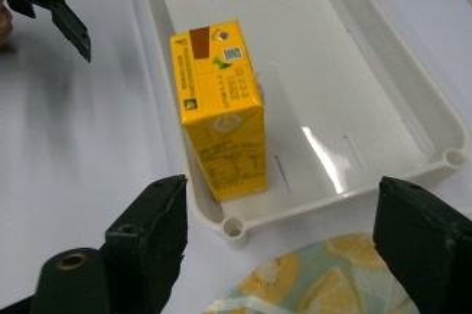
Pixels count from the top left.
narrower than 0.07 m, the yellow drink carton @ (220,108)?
yep
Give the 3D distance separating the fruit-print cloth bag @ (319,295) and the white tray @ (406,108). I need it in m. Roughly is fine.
about 0.21 m
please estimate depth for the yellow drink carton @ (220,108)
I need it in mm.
about 153 mm
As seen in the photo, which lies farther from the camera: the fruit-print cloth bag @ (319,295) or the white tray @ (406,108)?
the white tray
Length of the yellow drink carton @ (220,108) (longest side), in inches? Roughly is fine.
about 5 in
